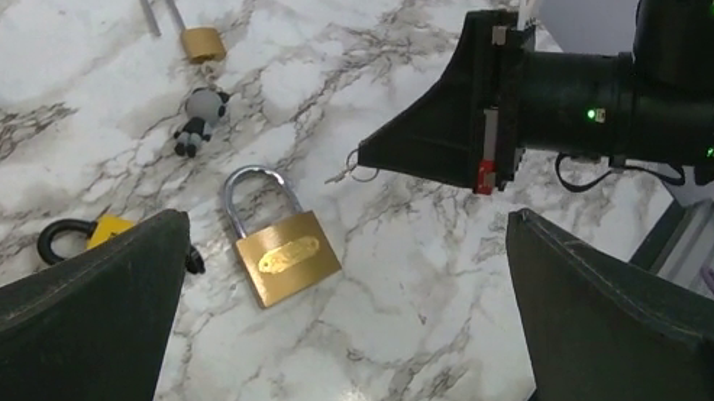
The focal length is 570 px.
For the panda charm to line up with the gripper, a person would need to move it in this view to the right.
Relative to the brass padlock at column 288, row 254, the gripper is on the right.
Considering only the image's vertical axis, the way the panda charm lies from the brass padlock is up.
